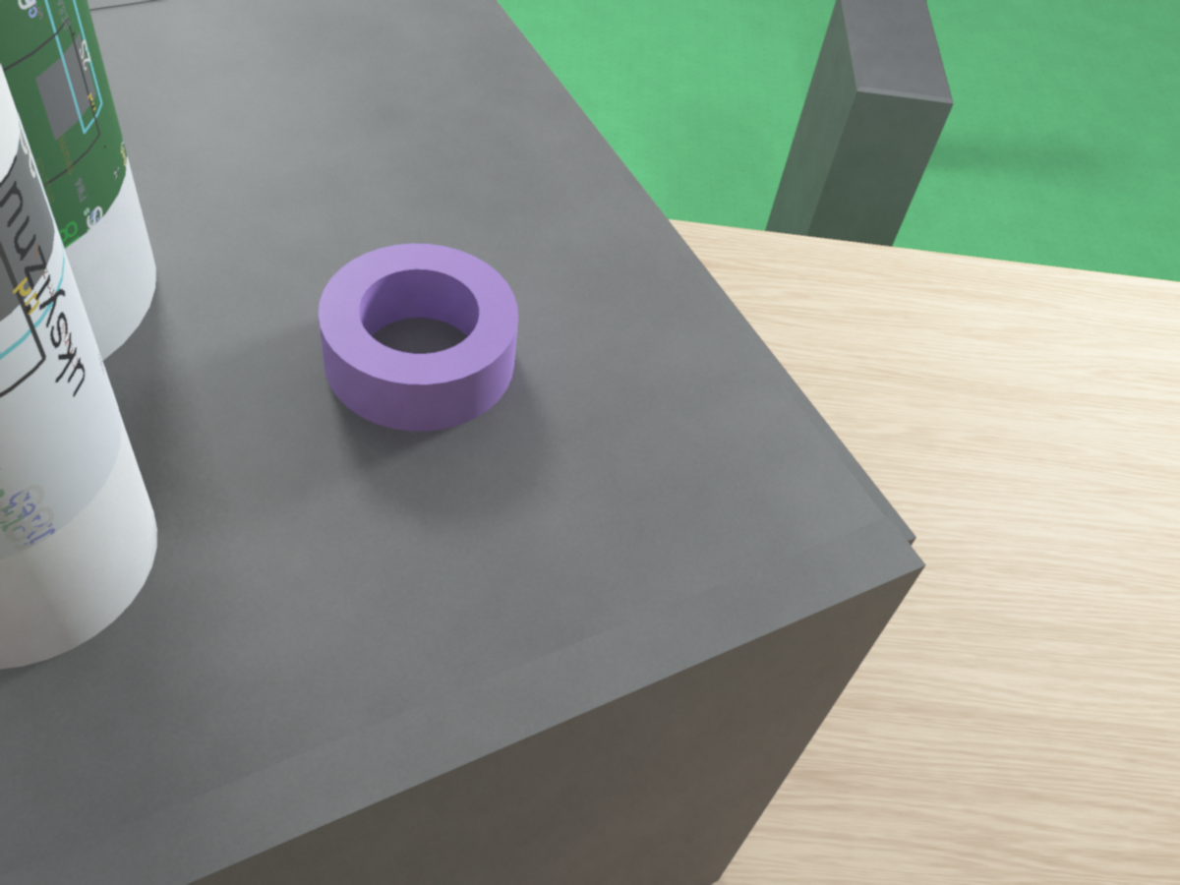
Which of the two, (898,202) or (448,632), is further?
(898,202)

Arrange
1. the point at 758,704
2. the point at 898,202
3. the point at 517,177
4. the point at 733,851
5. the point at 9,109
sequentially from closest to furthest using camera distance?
the point at 9,109 < the point at 758,704 < the point at 517,177 < the point at 733,851 < the point at 898,202

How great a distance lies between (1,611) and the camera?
0.736 feet

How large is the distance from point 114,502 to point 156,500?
0.130 ft

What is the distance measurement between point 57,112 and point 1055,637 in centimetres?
53.8

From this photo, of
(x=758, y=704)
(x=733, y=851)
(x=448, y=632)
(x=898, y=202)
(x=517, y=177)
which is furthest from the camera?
(x=898, y=202)

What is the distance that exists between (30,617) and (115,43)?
24.0cm

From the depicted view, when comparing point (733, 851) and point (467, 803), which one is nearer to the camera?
point (467, 803)

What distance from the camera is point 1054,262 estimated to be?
6.794ft

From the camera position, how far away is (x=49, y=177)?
25.2 centimetres

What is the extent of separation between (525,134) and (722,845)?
0.922ft

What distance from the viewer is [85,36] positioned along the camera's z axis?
0.825ft

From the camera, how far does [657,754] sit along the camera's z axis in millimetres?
301

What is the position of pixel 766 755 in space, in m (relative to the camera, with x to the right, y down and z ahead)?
(0.058, 0.102, 0.359)

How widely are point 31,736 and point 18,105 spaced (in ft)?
0.44

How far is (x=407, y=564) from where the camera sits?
0.881 feet

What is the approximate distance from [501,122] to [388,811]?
23.9 centimetres

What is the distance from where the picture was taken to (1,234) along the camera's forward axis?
0.17 meters

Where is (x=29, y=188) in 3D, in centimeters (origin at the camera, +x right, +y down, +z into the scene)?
(-9.1, -4.1, 18.0)

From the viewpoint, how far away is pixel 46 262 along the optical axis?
0.19 metres

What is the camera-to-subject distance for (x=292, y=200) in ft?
1.13

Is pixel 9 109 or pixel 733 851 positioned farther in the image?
pixel 733 851

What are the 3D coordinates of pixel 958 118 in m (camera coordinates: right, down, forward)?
(0.779, -0.685, 2.333)
